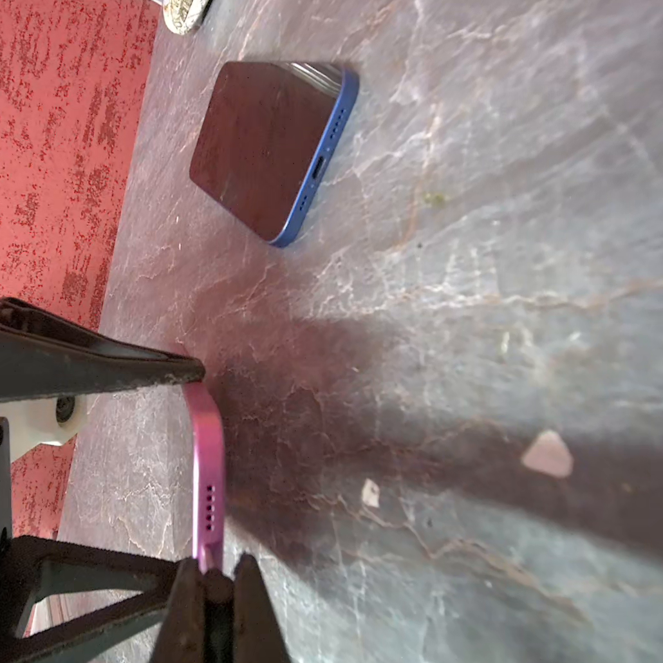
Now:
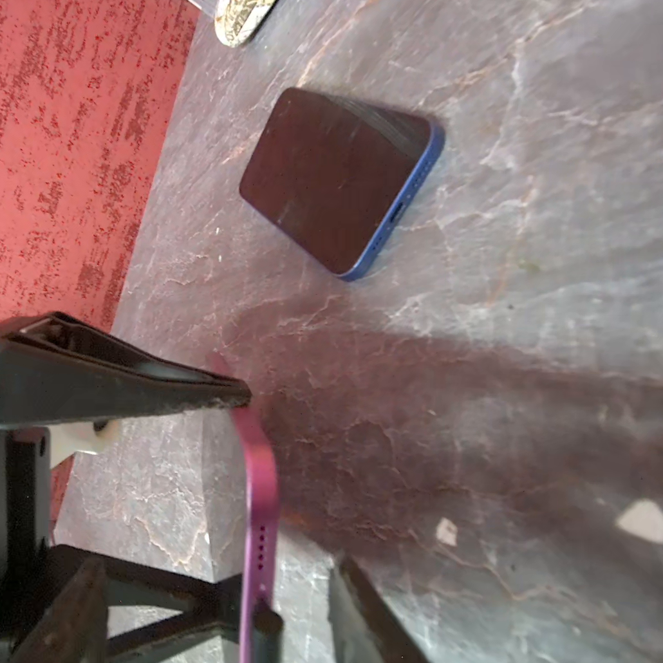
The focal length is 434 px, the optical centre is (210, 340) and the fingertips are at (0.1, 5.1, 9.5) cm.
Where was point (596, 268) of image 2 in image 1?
[494, 189]
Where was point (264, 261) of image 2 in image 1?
[214, 241]
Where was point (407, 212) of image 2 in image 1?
[329, 166]
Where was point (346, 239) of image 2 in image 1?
[275, 202]
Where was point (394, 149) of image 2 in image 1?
[312, 100]
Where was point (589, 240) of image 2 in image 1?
[487, 160]
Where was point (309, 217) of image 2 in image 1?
[245, 188]
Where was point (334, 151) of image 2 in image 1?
[263, 117]
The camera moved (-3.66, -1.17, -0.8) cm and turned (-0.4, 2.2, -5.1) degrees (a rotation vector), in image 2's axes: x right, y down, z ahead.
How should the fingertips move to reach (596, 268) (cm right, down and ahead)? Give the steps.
In image 1: (494, 189)
Lens distortion: small
Corrected for the turn = (494, 189) rotated by (0.4, -2.2, 5.1) degrees = (483, 214)
Disparity in x = 483 - 596 = -113 px
Pixels from centre = 483 - 210 = 273 px
Depth = (focal length * move right - pixels from centre * move ahead) / disparity = (434 * (-3.66) - 273 * (-0.8)) / (-113) = (-1588.44 - (-218.4)) / (-113) = -1370.04 / (-113) = 12.1 cm
Right of the camera = (x - centre x) * depth / focal length = (596 - 210) * 12.1 / 434 = 10.8 cm
Down from the camera = (y - centre y) * depth / focal length = (268 - 340) * 12.1 / 434 = -2.0 cm
Offset = (right, down, depth) - fingertips = (10.8, -2.0, 12.1) - (0.1, 5.1, 9.5) = (10.7, -7.1, 2.6) cm
Would closing now pinch that exact spot? no
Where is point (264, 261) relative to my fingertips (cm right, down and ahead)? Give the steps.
In image 1: (214, 241)
Lens distortion: small
Corrected for the turn = (214, 241) rotated by (0.4, -2.2, 5.1) degrees = (206, 238)
Disparity in x = 206 - 264 = -58 px
Pixels from centre = 206 - 210 = -4 px
Depth = (focal length * move right - pixels from centre * move ahead) / disparity = (434 * (-3.66) - (-4) * (-0.8)) / (-58) = (-1588.44 - 3.2) / (-58) = -1591.64 / (-58) = 27.4 cm
Right of the camera ~ 3.4 cm
Down from the camera ~ -4.7 cm
Offset = (right, down, depth) - fingertips = (3.4, -4.7, 27.4) - (0.1, 5.1, 9.5) = (3.3, -9.8, 17.9) cm
Would closing now pinch that exact spot? no
